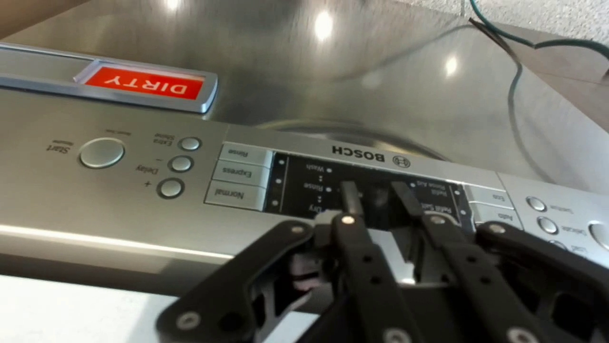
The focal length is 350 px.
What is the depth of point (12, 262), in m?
0.154
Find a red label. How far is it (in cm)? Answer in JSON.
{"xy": [144, 82], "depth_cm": 24.7}
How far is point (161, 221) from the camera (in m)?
0.165
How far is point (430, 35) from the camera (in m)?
0.598
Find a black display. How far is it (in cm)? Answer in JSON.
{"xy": [299, 176], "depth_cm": 19.8}
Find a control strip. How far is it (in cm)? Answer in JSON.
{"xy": [114, 205], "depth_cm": 16.7}
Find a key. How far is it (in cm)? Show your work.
Position in the image: (240, 175)
Edge pixels: (215, 169), (267, 178)
Size in the image = √((267 - 215)² + (178 - 169)²) = 53 px
Real size ≈ 2.8 cm
Depth = focal length · real size / size in the image = 350 · 2.8 / 53 = 18.5 cm
